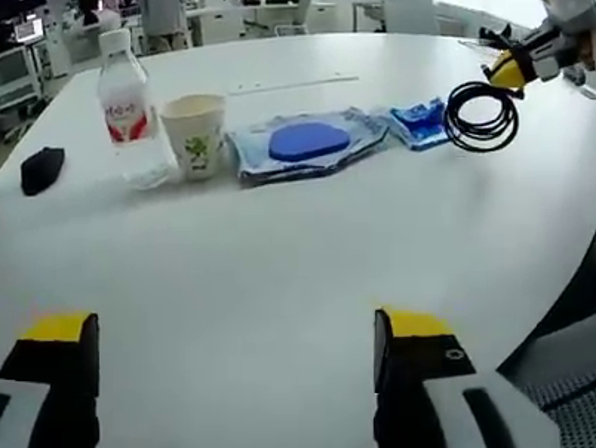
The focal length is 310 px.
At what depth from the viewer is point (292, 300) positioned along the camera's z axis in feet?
0.75

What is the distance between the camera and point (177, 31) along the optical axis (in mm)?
2360

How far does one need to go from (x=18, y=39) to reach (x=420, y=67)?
11.677 feet

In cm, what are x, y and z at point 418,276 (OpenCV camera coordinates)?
(10.1, 4.6, 24.6)

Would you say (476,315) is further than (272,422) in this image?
Yes

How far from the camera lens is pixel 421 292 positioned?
233mm

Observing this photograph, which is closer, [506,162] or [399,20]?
[506,162]

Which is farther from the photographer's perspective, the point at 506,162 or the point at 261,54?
the point at 261,54

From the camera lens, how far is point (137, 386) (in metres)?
0.17

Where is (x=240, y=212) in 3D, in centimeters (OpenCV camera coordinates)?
(-5.5, -1.1, 29.7)

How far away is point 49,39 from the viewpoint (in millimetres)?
2222

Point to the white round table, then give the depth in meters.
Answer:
(243,282), 0.238 meters

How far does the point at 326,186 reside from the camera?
333 millimetres

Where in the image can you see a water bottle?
[123,98]

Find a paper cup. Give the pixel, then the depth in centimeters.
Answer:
[196,135], 29.4 centimeters

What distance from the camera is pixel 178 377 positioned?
0.18 metres

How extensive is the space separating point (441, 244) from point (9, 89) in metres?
3.09

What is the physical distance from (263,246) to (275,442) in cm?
16.1

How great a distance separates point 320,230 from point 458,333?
151mm

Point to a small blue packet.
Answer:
(417, 120)

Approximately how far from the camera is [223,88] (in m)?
0.57

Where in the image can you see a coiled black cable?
(481,114)
